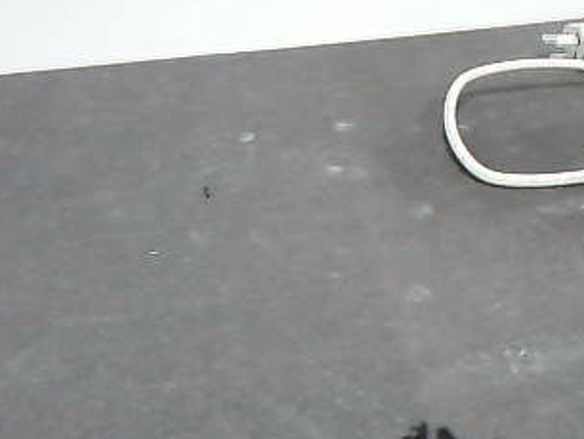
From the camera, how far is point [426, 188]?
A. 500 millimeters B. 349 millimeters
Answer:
A
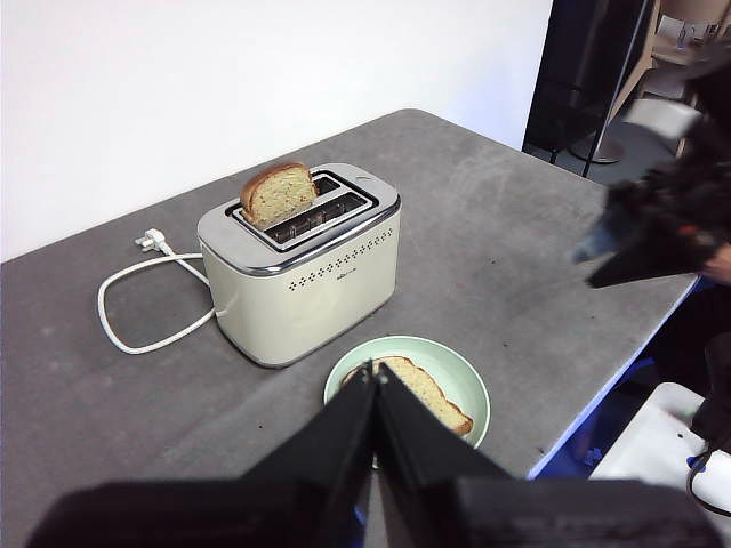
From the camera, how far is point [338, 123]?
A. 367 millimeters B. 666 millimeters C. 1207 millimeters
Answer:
C
